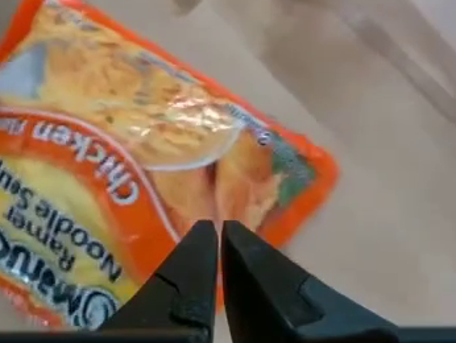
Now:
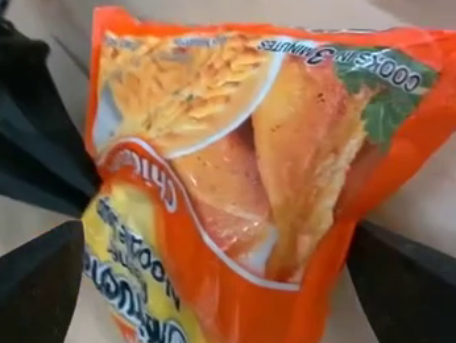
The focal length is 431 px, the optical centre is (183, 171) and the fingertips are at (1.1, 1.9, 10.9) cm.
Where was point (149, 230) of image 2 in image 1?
[89, 215]
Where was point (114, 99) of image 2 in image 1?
[44, 61]
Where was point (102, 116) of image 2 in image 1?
[15, 68]
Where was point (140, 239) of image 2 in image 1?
[71, 219]
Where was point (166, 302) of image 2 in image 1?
[98, 274]
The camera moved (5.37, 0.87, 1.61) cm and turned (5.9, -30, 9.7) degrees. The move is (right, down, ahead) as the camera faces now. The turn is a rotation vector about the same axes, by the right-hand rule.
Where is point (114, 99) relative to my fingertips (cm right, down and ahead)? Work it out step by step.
Same point in image 1: (44, 61)
Lens distortion: small
Corrected for the turn = (44, 61) rotated by (-5.9, 30, -9.7) degrees = (263, 116)
Disparity in x = 263 − 114 = 149 px
Pixels from centre = 263 − 183 = 80 px
Depth = (focal length × move right − pixels from centre × move ahead) ÷ disparity = (431 × 5.37 − 80 × 1.61) ÷ 149 = (2314.47 − 128.8) ÷ 149 = 2185.67 ÷ 149 = 14.7 cm
Right of the camera = (x − centre x) × depth ÷ focal length = (114 − 183) × 14.7 ÷ 431 = -2.4 cm
Down from the camera = (y − centre y) × depth ÷ focal length = (99 − 171) × 14.7 ÷ 431 = -2.5 cm
From the fingertips = (right, down, depth) − fingertips = (-2.4, -2.5, 14.7) − (1.1, 1.9, 10.9) = (-3.5, -4.4, 3.8) cm
If I closed now, would that point be between the fingertips? no
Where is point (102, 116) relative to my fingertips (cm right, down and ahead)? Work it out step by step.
Same point in image 1: (15, 68)
Lens distortion: small
Corrected for the turn = (15, 68) rotated by (-5.9, 30, -9.7) degrees = (239, 128)
Disparity in x = 239 − 102 = 137 px
Pixels from centre = 239 − 183 = 56 px
Depth = (focal length × move right − pixels from centre × move ahead) ÷ disparity = (431 × 5.37 − 56 × 1.61) ÷ 137 = (2314.47 − 90.16) ÷ 137 = 2224.31 ÷ 137 = 16.2 cm
Right of the camera = (x − centre x) × depth ÷ focal length = (102 − 183) × 16.2 ÷ 431 = -3.0 cm
Down from the camera = (y − centre y) × depth ÷ focal length = (116 − 171) × 16.2 ÷ 431 = -2.1 cm
From the fingertips = (right, down, depth) − fingertips = (-3.0, -2.1, 16.2) − (1.1, 1.9, 10.9) = (-4.1, -4.0, 5.3) cm
If I closed now, would that point be between the fingertips? no
